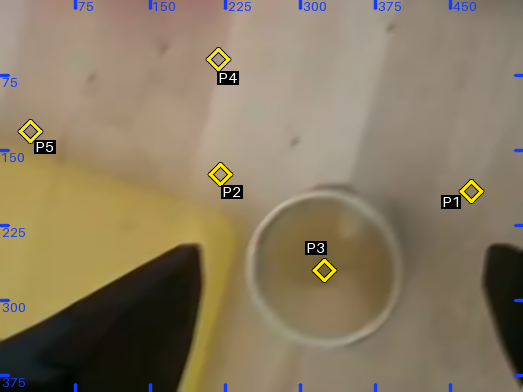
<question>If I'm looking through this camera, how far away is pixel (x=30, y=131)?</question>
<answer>339 mm.</answer>
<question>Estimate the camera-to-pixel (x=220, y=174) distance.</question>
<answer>308 mm.</answer>
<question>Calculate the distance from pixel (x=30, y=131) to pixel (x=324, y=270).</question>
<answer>241 mm.</answer>
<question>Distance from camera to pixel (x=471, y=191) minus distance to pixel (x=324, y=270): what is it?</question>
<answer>86 mm.</answer>
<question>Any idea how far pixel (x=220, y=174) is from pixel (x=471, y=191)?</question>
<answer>145 mm.</answer>
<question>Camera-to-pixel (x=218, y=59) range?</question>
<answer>306 mm.</answer>
